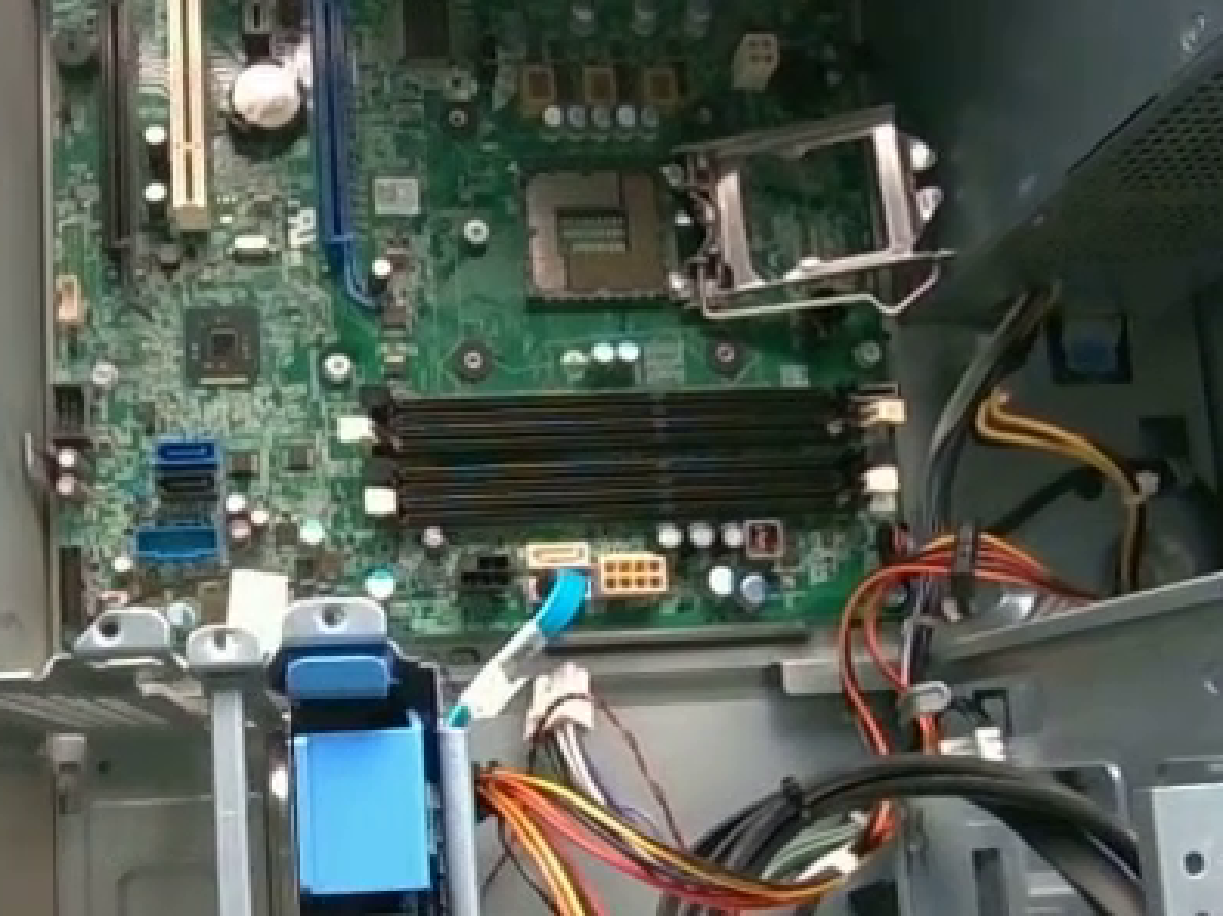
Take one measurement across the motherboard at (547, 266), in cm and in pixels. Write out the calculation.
Actual size ≈ 24.3 cm
Edges: (54, 266), (905, 266)
Apparent size = 905 − 54 = 851 px
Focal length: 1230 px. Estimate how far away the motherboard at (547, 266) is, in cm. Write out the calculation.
Depth = focal length × actual size ÷ apparent size = 1230 × 24.3 ÷ 851 = 35.1 cm
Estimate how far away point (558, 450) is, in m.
0.35
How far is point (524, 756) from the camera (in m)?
0.35
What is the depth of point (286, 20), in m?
0.36
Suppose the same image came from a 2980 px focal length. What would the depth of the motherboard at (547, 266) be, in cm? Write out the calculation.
Depth = focal length × actual size ÷ apparent size = 2980 × 24.3 ÷ 851 = 85.1 cm
